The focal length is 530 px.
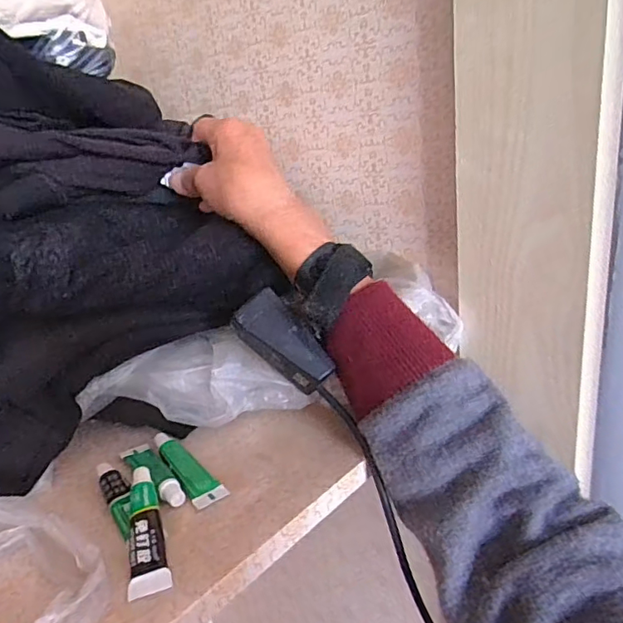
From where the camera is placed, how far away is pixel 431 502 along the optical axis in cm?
27.9

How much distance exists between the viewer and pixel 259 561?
0.839 ft

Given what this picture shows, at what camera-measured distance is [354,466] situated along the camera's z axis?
30.8 centimetres

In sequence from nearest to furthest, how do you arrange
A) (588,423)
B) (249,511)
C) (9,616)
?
(9,616) → (249,511) → (588,423)

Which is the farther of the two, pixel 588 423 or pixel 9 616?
pixel 588 423

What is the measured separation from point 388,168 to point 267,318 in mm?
154

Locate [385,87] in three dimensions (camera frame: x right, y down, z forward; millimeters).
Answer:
(52, -158, 373)

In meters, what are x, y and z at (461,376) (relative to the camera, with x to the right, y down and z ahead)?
(0.084, 0.037, 0.298)

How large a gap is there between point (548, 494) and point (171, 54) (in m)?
0.50

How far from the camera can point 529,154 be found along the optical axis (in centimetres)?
30.2

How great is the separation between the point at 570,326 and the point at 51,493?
32.5cm

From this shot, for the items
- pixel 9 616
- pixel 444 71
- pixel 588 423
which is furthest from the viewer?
pixel 588 423

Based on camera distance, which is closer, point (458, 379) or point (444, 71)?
point (458, 379)

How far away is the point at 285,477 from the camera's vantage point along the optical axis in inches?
12.01

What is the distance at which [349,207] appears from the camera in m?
0.43

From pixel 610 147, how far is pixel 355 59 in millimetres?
183

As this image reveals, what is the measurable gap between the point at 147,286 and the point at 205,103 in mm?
254

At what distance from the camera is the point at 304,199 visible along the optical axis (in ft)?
1.52

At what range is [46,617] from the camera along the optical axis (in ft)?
0.68

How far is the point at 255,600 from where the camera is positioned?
0.78 metres

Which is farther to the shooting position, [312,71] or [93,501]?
[312,71]

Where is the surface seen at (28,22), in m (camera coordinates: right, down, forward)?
(-0.194, -0.199, 0.362)

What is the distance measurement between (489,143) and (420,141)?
63 mm
